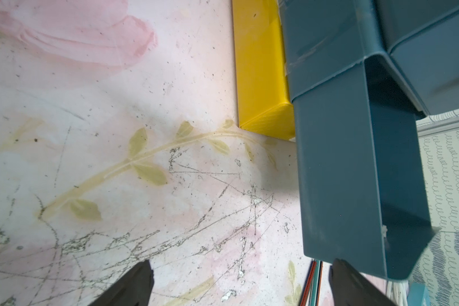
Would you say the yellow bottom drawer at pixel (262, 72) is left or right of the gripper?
right
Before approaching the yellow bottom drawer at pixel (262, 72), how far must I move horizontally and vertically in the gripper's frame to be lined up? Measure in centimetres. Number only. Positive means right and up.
[2.2, 7.8]
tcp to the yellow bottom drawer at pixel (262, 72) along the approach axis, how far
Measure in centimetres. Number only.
16.1
